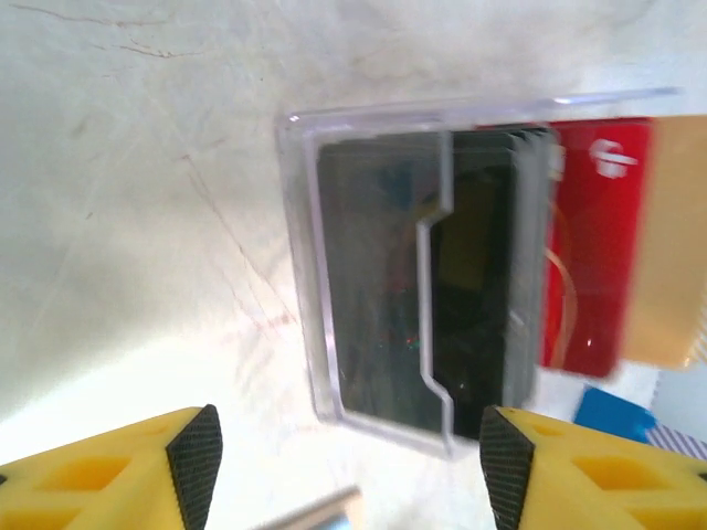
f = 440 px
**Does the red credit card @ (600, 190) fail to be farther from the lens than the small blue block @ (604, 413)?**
yes

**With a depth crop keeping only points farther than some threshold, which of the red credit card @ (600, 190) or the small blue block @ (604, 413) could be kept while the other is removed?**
the small blue block

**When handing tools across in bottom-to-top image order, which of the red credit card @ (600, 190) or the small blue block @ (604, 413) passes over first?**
the small blue block

